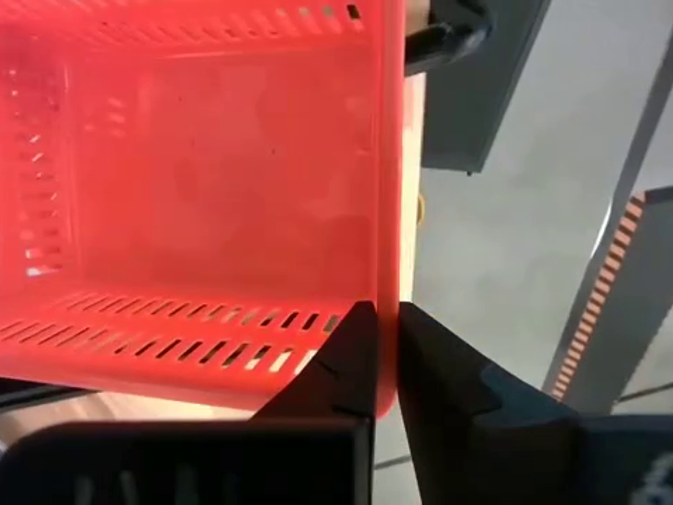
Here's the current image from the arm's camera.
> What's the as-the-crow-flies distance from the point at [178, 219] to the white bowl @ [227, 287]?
no white bowl visible
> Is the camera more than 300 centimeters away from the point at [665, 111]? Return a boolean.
false
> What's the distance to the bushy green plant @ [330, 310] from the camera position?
not in view
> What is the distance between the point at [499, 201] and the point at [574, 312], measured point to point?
about 67.5 centimeters
